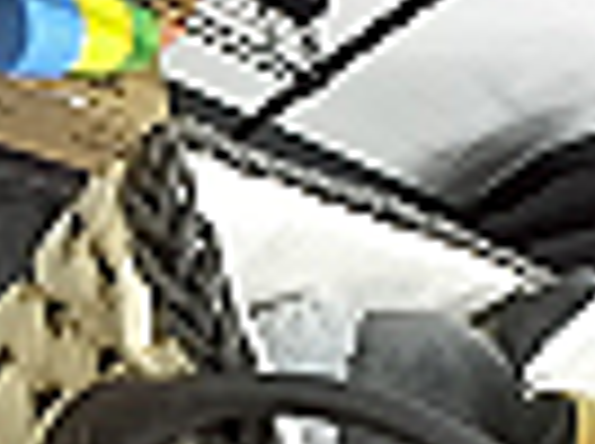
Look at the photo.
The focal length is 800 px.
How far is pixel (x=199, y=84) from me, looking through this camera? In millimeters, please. 1782 millimeters.
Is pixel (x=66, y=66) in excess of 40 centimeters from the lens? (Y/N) Y
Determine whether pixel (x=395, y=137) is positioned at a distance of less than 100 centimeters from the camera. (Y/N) N
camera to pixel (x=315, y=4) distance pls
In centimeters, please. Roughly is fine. Roughly 114 centimeters.
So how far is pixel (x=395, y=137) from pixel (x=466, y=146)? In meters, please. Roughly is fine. They're about 0.21 meters apart.
